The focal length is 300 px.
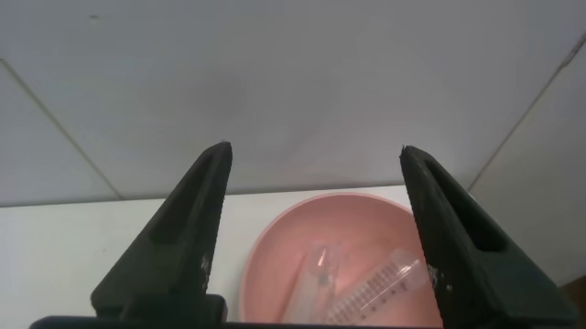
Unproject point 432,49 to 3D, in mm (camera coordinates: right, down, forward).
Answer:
(99, -82, 205)

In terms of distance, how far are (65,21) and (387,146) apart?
10.28 inches

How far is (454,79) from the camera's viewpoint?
0.738 feet

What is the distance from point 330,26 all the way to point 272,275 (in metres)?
0.177

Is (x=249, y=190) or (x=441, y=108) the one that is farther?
(x=249, y=190)

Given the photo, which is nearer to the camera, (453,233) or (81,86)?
(453,233)

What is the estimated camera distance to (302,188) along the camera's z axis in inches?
12.89

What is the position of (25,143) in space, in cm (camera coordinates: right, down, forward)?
(-23.4, -2.1, 25.9)

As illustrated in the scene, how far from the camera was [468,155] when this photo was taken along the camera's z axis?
0.974 feet

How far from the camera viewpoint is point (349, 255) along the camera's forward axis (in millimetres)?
253

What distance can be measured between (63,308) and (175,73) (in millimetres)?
225

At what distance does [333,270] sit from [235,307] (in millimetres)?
89

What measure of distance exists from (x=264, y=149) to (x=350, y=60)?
0.111 metres

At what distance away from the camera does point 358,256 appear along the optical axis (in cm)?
25.2

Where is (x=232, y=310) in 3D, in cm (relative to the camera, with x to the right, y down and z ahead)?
(-5.0, 12.0, 24.9)

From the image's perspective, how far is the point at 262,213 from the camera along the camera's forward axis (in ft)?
1.013

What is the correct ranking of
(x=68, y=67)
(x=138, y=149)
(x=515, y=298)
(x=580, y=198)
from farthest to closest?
(x=580, y=198)
(x=138, y=149)
(x=68, y=67)
(x=515, y=298)

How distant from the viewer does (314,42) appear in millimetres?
198

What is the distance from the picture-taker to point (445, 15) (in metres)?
0.187

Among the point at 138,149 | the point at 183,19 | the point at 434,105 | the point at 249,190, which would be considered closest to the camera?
the point at 183,19

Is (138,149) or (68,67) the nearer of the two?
(68,67)

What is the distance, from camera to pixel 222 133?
260 mm

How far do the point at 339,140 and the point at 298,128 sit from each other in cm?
4.1
